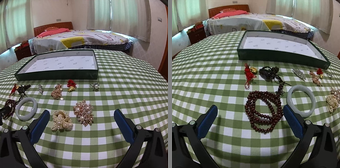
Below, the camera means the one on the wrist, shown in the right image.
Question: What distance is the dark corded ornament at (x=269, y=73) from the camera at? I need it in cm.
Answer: About 16.5 centimeters.

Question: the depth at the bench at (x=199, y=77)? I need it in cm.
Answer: 17.0 centimeters, roughly.

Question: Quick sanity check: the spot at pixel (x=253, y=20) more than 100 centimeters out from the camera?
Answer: no

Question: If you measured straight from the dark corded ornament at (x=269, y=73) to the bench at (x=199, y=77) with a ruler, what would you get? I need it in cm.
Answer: roughly 17.7 centimeters

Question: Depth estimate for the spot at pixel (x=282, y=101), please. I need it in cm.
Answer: I'd say 14.0 centimeters.

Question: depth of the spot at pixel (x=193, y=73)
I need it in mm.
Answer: Close to 179 millimeters.

